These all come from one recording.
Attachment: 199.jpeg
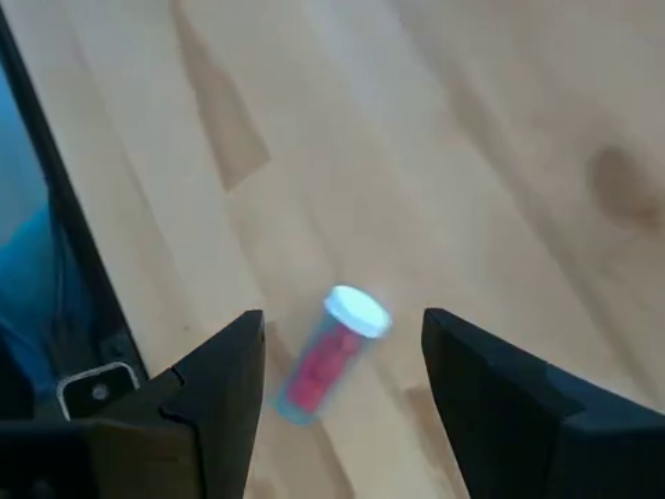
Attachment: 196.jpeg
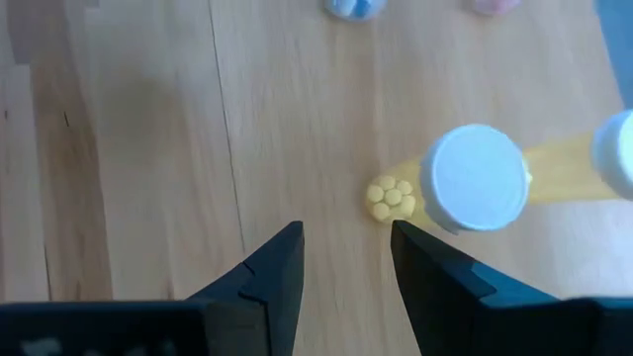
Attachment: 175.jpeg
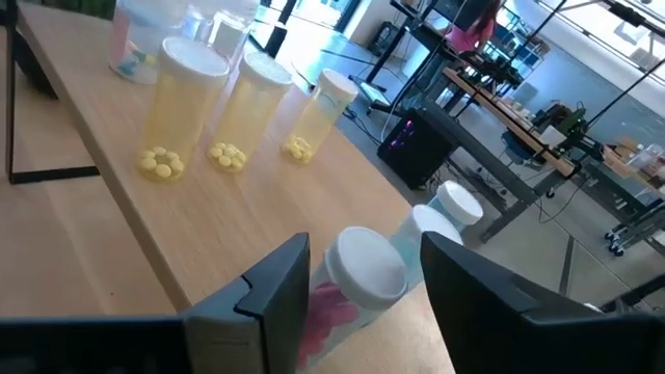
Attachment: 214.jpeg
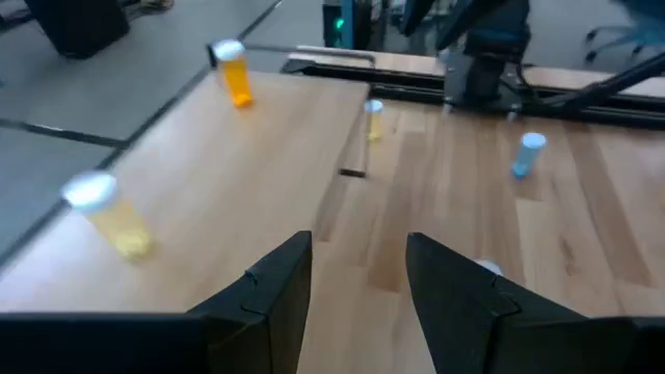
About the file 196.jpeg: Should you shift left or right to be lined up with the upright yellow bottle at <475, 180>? right
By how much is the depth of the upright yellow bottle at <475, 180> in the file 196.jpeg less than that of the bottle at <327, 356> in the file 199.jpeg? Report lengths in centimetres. 11.9 cm
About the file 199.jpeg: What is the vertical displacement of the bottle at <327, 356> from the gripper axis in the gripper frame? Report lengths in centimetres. down by 5.7 cm
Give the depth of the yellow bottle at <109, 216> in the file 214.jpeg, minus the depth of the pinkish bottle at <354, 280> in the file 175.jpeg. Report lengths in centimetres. 11.0 cm
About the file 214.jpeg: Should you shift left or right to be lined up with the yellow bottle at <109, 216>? left
